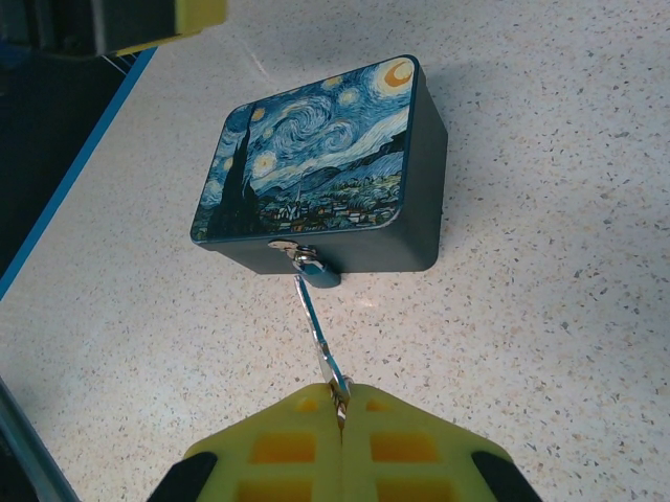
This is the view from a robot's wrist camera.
By my estimate, point [94, 177] is 62 centimetres from the camera.
By my estimate, point [579, 199] is 25 centimetres from the camera.
By my estimate, point [186, 435] is 34 centimetres from the camera.
By my estimate, point [248, 88] is 50 centimetres from the camera.
By my estimate, point [20, 163] is 66 centimetres from the camera.
